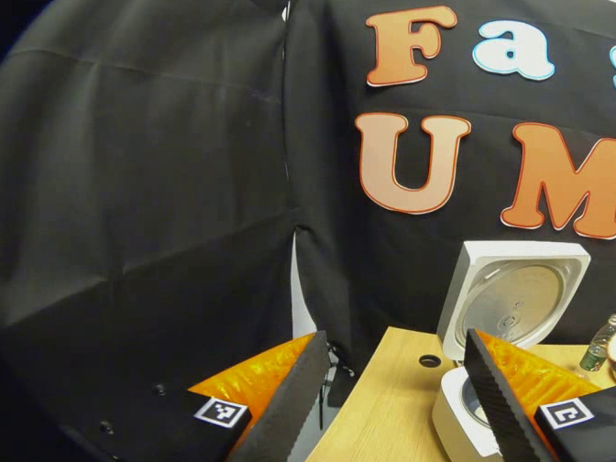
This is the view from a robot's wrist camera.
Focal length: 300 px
Estimate the distance between the camera and the white rice cooker at (460,434). (Unit: inches) Return JSON.
=> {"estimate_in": 10.7}
How far into the scene is the bottle at (597,340), counting from the camera, in inches? Return JSON.
=> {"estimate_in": 13.9}
What is the depth separation between point (414,371) and point (284,46), the farther of the two, in inches? Return JSON.
=> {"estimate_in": 9.8}
Check whether the distance from the camera to point (429,315) exceeds 45in. Return JSON.
=> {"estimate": false}
Give me the depth of point (335,79). (Unit: inches) Return JSON.
=> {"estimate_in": 32.5}
